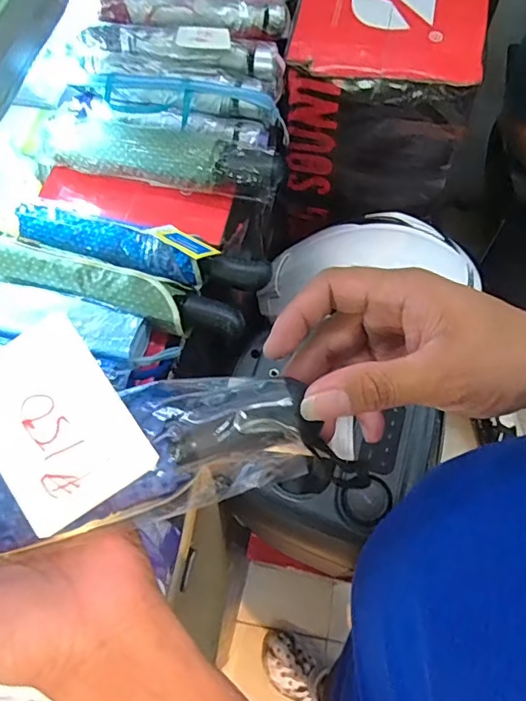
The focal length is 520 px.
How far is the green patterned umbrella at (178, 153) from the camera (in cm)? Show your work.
Opposite edges: (45, 137), (284, 176)
Actual size ≈ 27.9 cm
Apparent size = √((284 − 45)² + (176 − 137)²) = 242 px
Depth = focal length × actual size ÷ apparent size = 520 × 27.9 ÷ 242 = 60.0 cm
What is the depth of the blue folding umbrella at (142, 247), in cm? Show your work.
Opposite edges: (16, 210), (268, 283)
Actual size ≈ 28.5 cm
Apparent size = √((268 − 16)² + (283 − 210)²) = 262 px
Depth = focal length × actual size ÷ apparent size = 520 × 28.5 ÷ 262 = 56.6 cm
